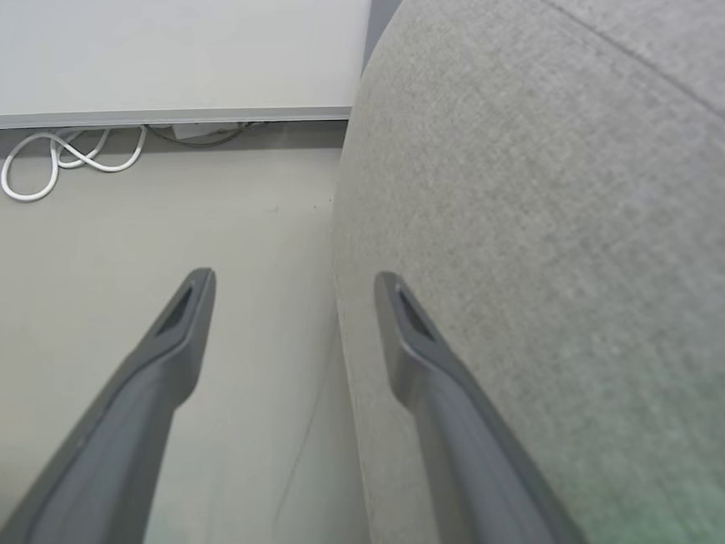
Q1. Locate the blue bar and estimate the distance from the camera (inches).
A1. not found

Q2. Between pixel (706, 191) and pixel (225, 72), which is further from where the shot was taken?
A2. pixel (225, 72)

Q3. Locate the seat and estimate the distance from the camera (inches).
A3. (602, 256), 4 inches

